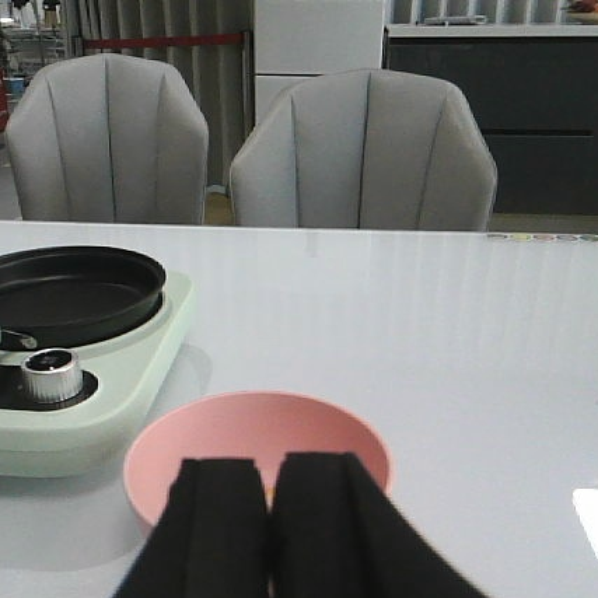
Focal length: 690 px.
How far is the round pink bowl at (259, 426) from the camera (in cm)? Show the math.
True span ≈ 13.0 cm
Opposite edges: (123, 472), (373, 431)
Span in pixels = √((373 - 123)² + (472 - 431)²) = 253 px
Distance from the camera = focal length · true span / span in pixels = 690 · 13.0 / 253 = 35.5 cm
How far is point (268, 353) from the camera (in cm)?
57.3
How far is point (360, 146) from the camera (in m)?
1.332
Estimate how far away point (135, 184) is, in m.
1.806
